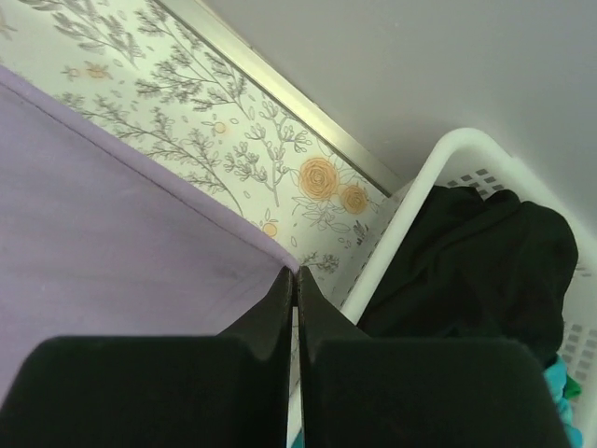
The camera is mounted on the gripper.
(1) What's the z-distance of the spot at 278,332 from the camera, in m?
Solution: About 0.083 metres from the camera.
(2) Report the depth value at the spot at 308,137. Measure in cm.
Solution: Roughly 33.1 centimetres from the viewpoint.
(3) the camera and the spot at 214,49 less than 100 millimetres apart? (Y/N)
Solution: N.
